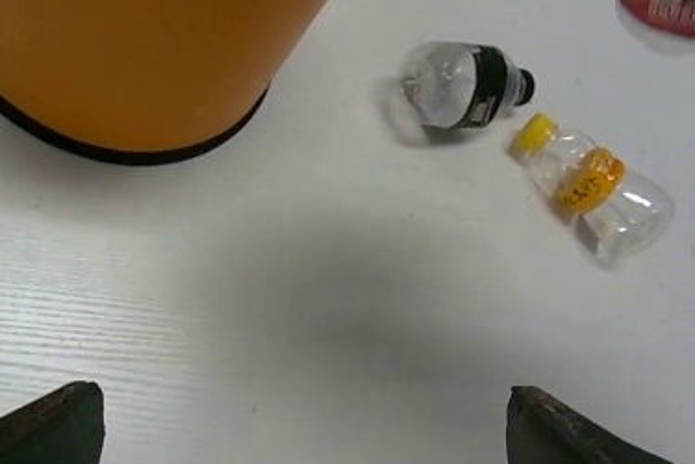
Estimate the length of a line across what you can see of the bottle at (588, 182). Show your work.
Real size ~ 6.7 cm
Edges: (556, 210), (617, 159)
Apparent size = sqrt((617 - 556)**2 + (210 - 159)**2) = 80 px
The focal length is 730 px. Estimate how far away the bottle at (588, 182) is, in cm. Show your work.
Depth = focal length * real size / apparent size = 730 * 6.7 / 80 = 61.1 cm
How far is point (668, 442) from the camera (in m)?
0.645
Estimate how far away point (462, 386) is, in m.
0.560
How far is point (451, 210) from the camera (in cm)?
59.4
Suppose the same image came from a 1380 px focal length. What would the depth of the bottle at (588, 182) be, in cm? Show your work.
Depth = focal length * real size / apparent size = 1380 * 6.7 / 80 = 115.6 cm
